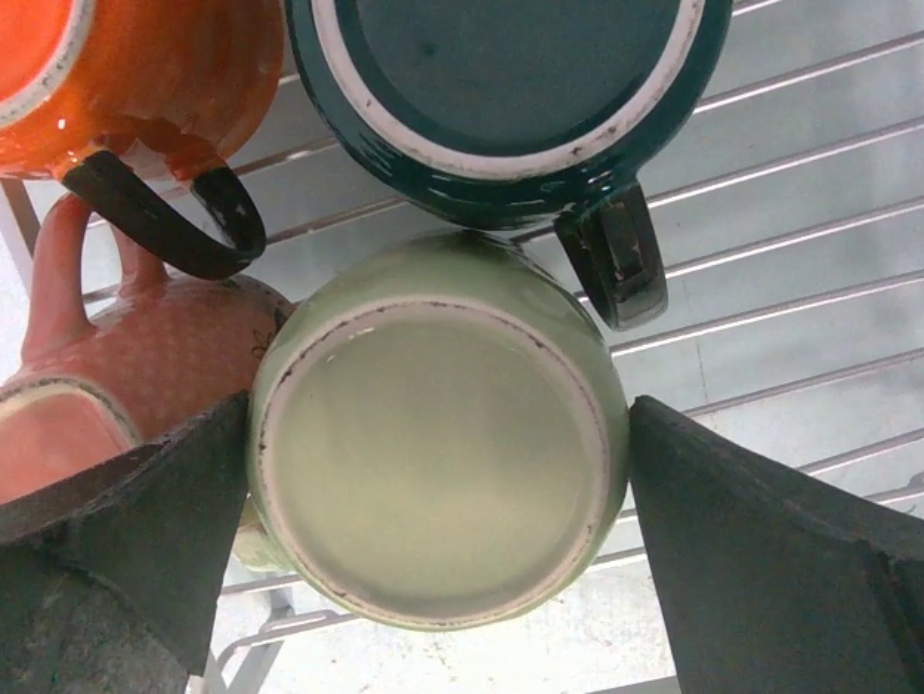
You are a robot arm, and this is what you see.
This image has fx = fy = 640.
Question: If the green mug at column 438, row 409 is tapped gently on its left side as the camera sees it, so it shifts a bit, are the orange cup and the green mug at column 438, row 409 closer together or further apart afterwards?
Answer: Further apart.

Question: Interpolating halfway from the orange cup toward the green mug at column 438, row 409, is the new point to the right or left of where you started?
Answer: Right.

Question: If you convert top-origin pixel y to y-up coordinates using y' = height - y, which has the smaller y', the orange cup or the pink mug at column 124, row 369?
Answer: The pink mug.

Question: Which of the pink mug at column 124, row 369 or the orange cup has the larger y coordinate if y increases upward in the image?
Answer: The orange cup.

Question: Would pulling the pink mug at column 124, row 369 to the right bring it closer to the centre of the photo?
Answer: Yes.

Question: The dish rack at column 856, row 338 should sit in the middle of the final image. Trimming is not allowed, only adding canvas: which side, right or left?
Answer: Right.

